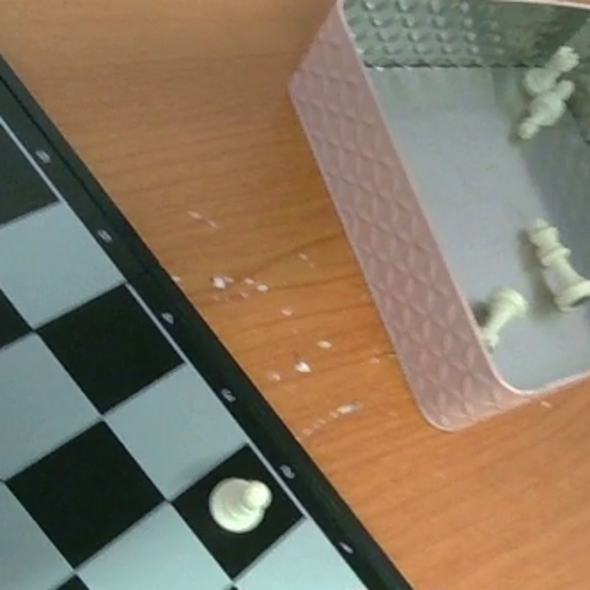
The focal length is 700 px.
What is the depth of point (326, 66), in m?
0.27
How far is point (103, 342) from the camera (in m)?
0.21
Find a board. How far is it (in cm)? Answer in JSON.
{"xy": [41, 413], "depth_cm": 19.6}
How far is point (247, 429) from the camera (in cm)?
22.5
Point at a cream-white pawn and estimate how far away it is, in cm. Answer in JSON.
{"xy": [541, 80], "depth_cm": 36.3}
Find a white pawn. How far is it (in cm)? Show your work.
Position in the image: (573, 289)
Edge pixels: (530, 230), (582, 303)
Apparent size = √((582 − 530)² + (303 − 230)²) = 90 px
True size ≈ 4.4 cm
Depth = focal length × true size / apparent size = 700 × 4.4 / 90 = 34.2 cm
